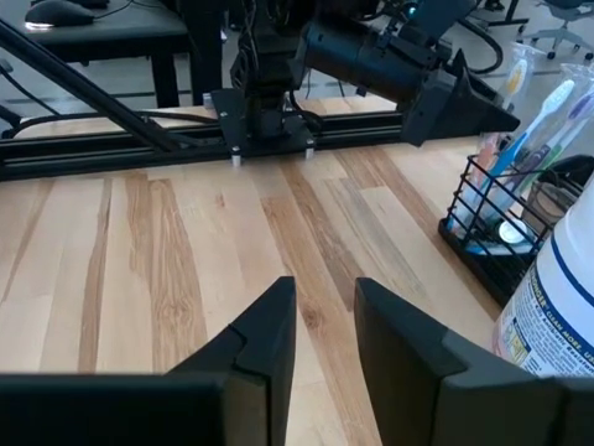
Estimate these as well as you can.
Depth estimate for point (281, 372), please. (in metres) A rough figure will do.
0.07
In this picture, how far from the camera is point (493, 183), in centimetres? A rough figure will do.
40
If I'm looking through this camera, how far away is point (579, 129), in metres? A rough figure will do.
0.36
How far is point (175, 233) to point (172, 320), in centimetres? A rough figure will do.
12
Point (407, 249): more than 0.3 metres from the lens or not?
Yep
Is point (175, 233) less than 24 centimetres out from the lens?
Nope
